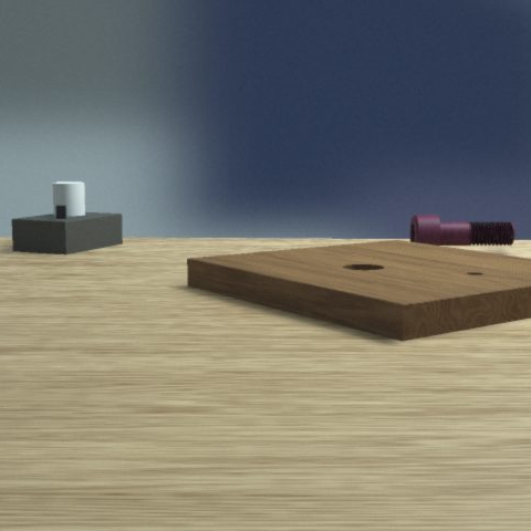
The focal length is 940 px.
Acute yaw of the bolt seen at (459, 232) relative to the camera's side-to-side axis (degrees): 2
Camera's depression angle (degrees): 8
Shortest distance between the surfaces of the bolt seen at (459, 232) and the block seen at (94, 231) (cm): 24.2
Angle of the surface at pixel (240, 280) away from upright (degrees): 0
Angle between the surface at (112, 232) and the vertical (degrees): 0
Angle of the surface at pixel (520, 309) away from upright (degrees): 0
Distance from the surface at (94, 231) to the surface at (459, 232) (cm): 29.3
